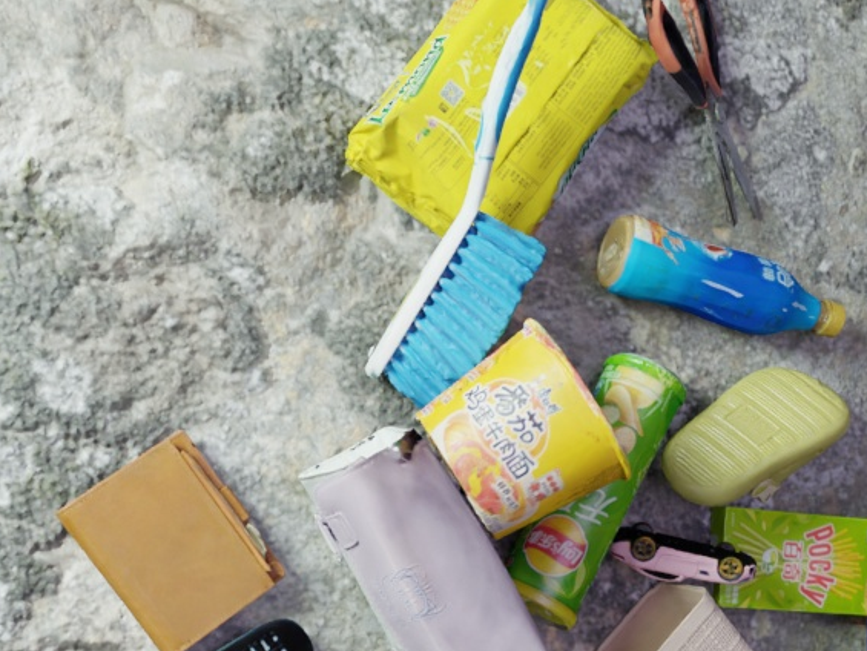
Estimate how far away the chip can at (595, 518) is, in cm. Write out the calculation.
Edge pixels: (655, 361), (531, 611)
Actual size across the view ≈ 22.0 cm
Size in pixels = √((655 - 531)² + (611 - 361)²) = 279 px
Focal length ≈ 1410 px
Depth = focal length · actual size / size in pixels = 1410 · 22.0 / 279 = 111.2 cm
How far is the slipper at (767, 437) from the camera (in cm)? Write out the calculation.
Edge pixels: (682, 497), (822, 382)
Actual size across the view ≈ 15.0 cm
Size in pixels = √((822 - 682)² + (497 - 382)²) = 181 px
Depth = focal length · actual size / size in pixels = 1410 · 15.0 / 181 = 116.9 cm
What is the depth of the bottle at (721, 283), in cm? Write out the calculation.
Edge pixels: (599, 246), (843, 327)
Actual size across the view ≈ 21.3 cm
Size in pixels = √((843 - 599)² + (327 - 246)²) = 257 px
Depth = focal length · actual size / size in pixels = 1410 · 21.3 / 257 = 116.9 cm
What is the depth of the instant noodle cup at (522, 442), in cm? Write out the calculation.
Edge pixels: (526, 320), (626, 479)
Actual size across the view ≈ 13.5 cm
Size in pixels = √((626 - 526)² + (479 - 320)²) = 188 px
Depth = focal length · actual size / size in pixels = 1410 · 13.5 / 188 = 101.2 cm
